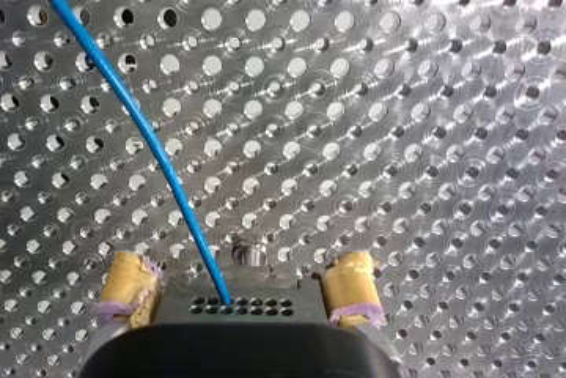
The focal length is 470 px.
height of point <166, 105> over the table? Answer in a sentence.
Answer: Point <166, 105> is 0.0 cm above the table.
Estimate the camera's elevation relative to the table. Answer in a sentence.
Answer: The camera is 23.0 cm above the table.
